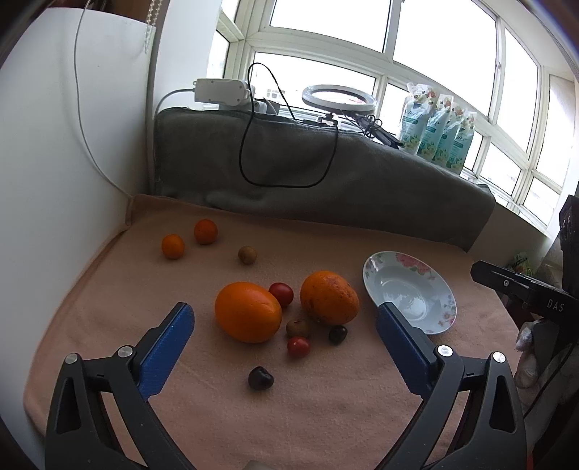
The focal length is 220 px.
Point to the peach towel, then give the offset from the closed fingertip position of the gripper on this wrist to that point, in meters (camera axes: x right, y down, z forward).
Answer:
[326,416], offset (0.040, 0.138, 0.035)

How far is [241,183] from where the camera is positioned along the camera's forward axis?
39.6cm

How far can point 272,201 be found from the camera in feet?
1.324

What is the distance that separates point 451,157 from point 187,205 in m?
0.758

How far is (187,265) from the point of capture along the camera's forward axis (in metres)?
0.308

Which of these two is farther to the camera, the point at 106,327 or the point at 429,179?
the point at 429,179

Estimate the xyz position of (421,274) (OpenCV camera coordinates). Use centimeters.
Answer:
(25.0, 6.2, 35.1)

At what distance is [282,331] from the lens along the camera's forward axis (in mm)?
249

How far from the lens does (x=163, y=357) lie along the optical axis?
0.072 metres

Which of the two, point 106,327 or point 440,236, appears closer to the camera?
point 106,327

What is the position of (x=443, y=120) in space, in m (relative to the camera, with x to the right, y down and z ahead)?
(0.458, -0.348, 0.451)

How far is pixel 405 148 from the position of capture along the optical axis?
52.7 cm

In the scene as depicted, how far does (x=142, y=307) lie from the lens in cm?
22.9

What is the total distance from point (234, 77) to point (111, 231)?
932mm

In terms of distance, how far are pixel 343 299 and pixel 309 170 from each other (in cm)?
23.8

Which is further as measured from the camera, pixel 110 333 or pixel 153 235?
pixel 153 235

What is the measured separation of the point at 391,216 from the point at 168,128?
1.565ft

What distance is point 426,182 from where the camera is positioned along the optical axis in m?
0.385
